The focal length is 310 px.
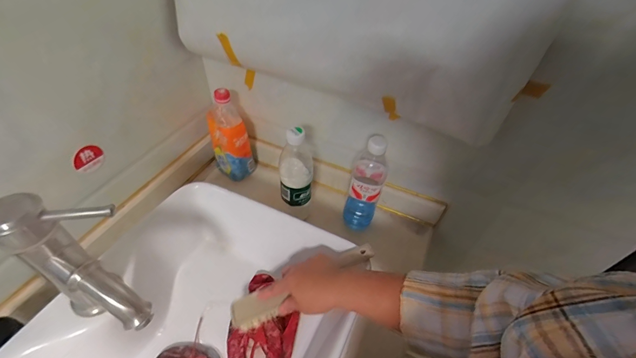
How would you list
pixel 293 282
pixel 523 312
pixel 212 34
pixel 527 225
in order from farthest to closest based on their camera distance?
pixel 527 225 > pixel 212 34 > pixel 293 282 > pixel 523 312

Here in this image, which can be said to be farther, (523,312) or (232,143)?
(232,143)

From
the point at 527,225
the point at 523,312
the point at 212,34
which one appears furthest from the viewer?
the point at 527,225

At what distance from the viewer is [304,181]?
592 millimetres

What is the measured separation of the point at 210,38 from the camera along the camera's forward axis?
53.5 cm

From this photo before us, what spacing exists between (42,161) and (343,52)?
1.591 feet

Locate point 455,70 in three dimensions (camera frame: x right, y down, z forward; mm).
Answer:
(192, -152, 429)

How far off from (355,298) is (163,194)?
495 millimetres

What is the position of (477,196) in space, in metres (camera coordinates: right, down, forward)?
(0.311, 0.033, 0.595)

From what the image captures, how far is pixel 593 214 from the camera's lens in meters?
0.533

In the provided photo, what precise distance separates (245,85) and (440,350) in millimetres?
579

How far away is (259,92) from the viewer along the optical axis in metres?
0.651

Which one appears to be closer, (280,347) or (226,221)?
(280,347)

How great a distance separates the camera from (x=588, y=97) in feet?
1.365

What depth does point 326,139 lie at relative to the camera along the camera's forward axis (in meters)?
0.658

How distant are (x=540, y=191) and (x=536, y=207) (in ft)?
0.112

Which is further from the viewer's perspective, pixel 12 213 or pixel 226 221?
pixel 226 221

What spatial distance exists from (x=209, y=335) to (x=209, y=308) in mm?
41

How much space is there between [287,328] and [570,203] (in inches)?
20.69

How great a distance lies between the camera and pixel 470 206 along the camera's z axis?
632mm

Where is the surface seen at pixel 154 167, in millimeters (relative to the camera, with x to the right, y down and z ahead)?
(-344, -24, 644)

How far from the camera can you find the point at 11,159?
0.407 metres

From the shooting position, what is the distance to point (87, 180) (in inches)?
19.84
